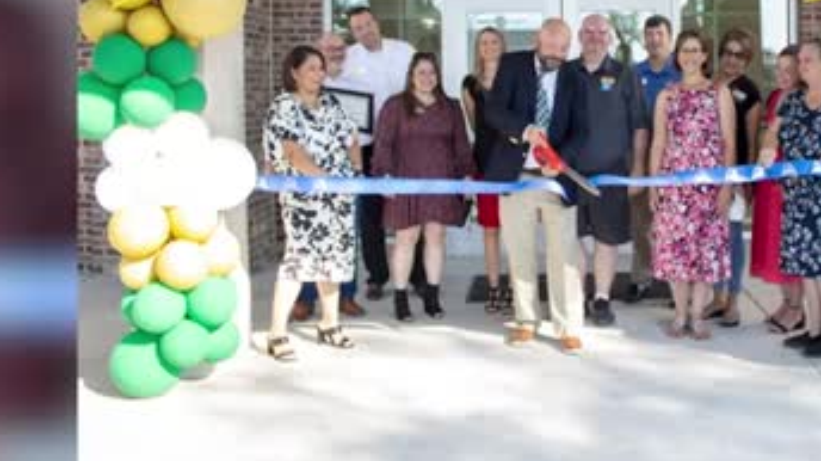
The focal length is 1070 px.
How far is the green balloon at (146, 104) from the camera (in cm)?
471.5
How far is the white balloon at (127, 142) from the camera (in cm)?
472.3
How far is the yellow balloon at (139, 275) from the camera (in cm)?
479.7
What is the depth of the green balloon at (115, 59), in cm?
472.7
